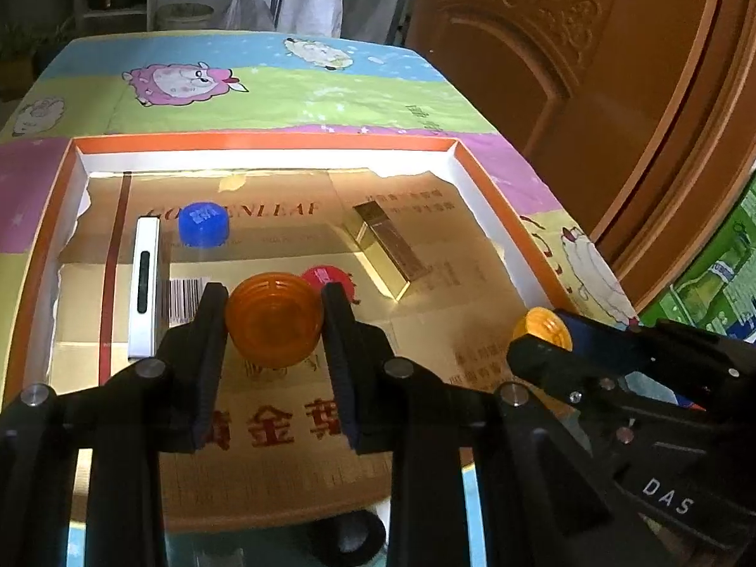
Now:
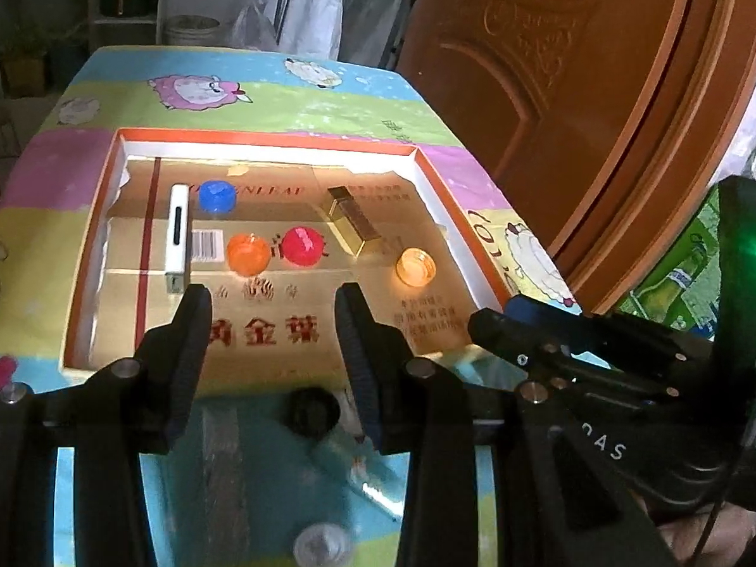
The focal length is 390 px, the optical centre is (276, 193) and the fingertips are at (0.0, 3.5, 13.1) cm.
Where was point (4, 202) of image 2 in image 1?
out of view
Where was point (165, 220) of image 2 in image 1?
[130, 270]
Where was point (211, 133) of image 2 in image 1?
[195, 137]
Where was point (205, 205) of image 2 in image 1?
[188, 238]
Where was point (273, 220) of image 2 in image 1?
[282, 255]
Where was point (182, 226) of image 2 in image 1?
[151, 280]
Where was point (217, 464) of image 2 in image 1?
out of view
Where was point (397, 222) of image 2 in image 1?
[443, 242]
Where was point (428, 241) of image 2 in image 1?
[484, 264]
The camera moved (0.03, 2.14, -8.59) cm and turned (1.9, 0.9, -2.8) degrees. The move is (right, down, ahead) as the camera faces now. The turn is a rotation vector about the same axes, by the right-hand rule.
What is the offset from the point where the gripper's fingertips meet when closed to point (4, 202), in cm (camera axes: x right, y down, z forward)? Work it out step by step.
In image 1: out of view, so can't triangulate
Depth: about 26.8 cm
Right of the camera: about -22.7 cm
Down from the camera: about 0.7 cm
Offset = (right, down, depth) - fingertips = (-22.7, 0.7, 26.8) - (0.0, 3.5, 13.1) = (-22.7, -2.8, 13.7) cm
If I closed now, would that point be between the fingertips? no
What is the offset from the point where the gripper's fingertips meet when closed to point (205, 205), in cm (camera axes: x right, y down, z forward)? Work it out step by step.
In image 1: (188, 238)
Lens distortion: small
With the camera's turn undone = (188, 238) rotated by (-1.9, -0.9, 2.8) degrees = (179, 247)
Parallax in y = 247 - 205 = 42 px
Pixels from centre = 247 - 193 = 54 px
Depth = (focal length * move down - pixels from centre * move ahead) / parallax = (390 * 2.14 - 54 * (-8.59)) / 42 = (834.6 - (-463.86)) / 42 = 1298.46 / 42 = 30.9 cm
Right of the camera = (x - centre x) * depth / focal length = (205 - 276) * 30.9 / 390 = -5.6 cm
Down from the camera = (y - centre y) * depth / focal length = (205 - 193) * 30.9 / 390 = 1.0 cm
Offset = (right, down, depth) - fingertips = (-5.6, 1.0, 30.9) - (0.0, 3.5, 13.1) = (-5.6, -2.5, 17.8) cm
If I closed now, would that point be between the fingertips? no
